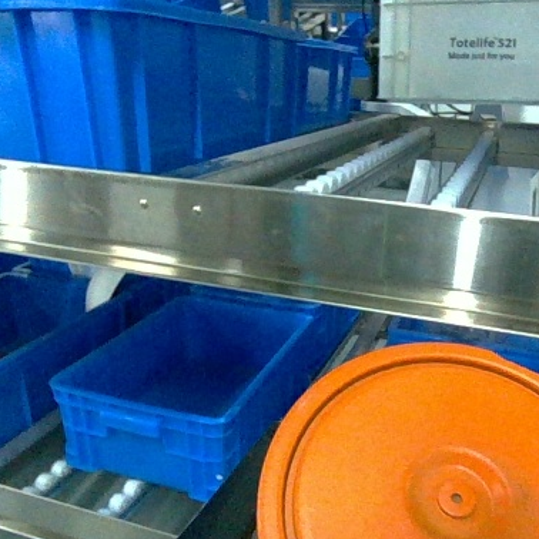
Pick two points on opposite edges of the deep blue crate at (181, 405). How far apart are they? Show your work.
Actual span ≈ 53.0 cm
Endpoints: (83, 468), (318, 318)
Apparent span = √((318 - 83)² + (468 - 318)²) = 279 px
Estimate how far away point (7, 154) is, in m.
0.59
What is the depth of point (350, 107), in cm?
136.4
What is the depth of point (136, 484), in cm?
97.0
